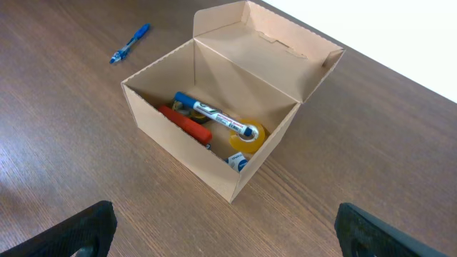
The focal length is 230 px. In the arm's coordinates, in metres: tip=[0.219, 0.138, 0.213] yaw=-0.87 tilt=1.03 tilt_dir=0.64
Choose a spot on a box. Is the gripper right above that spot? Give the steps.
Box: pixel (254, 63)
Where the gripper would land: below the picture
Error right in the picture ≈ 0.053 m
Error up in the picture ≈ 0.249 m
Picture right, in the arm's axes = (cos(yaw), sin(yaw)) = (cos(-0.87), sin(-0.87)) = (0.645, -0.764)
Picture up, in the arm's axes = (-sin(yaw), cos(yaw)) = (0.764, 0.645)
Move = error right × picture right + error up × picture up = 0.053 × (0.645, -0.764) + 0.249 × (0.764, 0.645) = (0.224, 0.120) m
Target = tip + move = (0.219, 0.138) + (0.224, 0.120) = (0.443, 0.258) m
Length of the move = √(0.224² + 0.120²) = 0.254 m
Lined up (within 0.02 m)? 0.254 ≥ 0.02, so no
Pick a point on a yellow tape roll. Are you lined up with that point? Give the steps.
Yellow tape roll: pixel (246, 145)
Where the gripper would land: below the picture
Error right in the picture ≈ 0.052 m
Error up in the picture ≈ 0.155 m
Picture right, in the arm's axes = (cos(yaw), sin(yaw)) = (cos(-0.87), sin(-0.87)) = (0.645, -0.764)
Picture up, in the arm's axes = (-sin(yaw), cos(yaw)) = (0.764, 0.645)
Move = error right × picture right + error up × picture up = 0.052 × (0.645, -0.764) + 0.155 × (0.764, 0.645) = (0.152, 0.060) m
Target = tip + move = (0.219, 0.138) + (0.152, 0.060) = (0.371, 0.198) m
Length of the move = √(0.152² + 0.060²) = 0.163 m
Lined up (within 0.02 m)? 0.163 ≥ 0.02, so no
